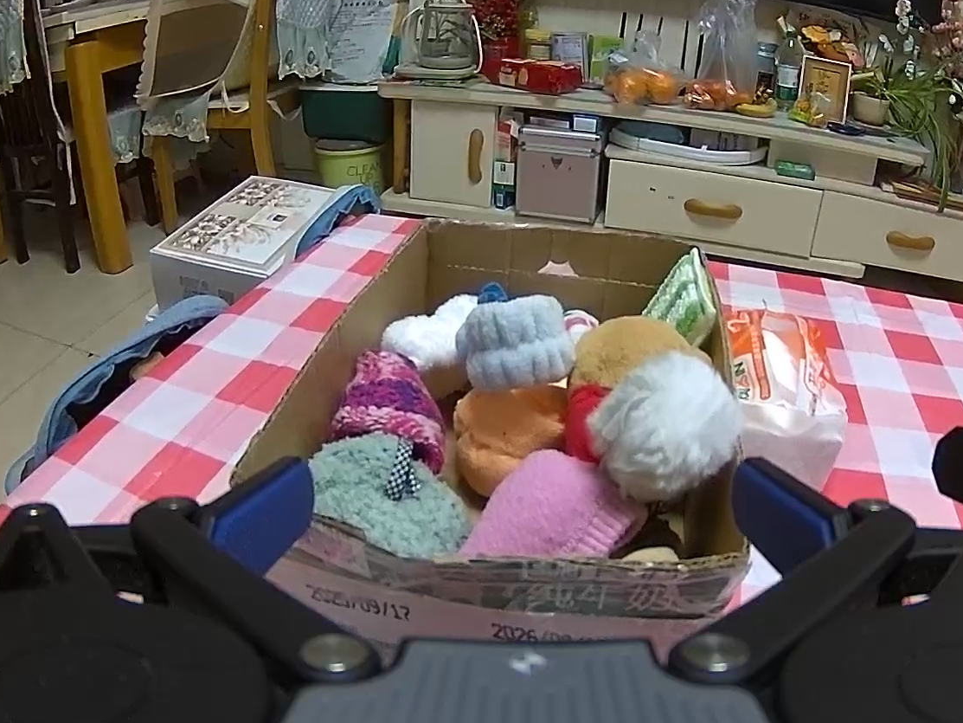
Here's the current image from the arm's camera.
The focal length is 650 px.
As seen in the frame, should the brown plush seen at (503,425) be carried up or down to reach the cardboard box seen at (388,597)? Answer: Down
versus the white pompom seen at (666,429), is the white box seen at (248,234) farther or closer in camera depth? Answer: Farther
Relative to the photo, should the white box seen at (248,234) be pushed down or up so it arrives at the cardboard box seen at (388,597)? Answer: Down
In camera depth, does carrying the white box seen at (248,234) to the brown plush take it farther from the lens or closer to the lens? Answer: Closer
Looking through the camera, how would the white pompom seen at (666,429) have to move, left/right, up/down and forward/back, to end up at the cardboard box seen at (388,597)? Answer: Left by 11.0 centimeters, down by 6.4 centimeters, back by 2.1 centimeters
Getting the brown plush to the white box seen at (248,234) means moving it which way on screen, right or left? Answer: Left
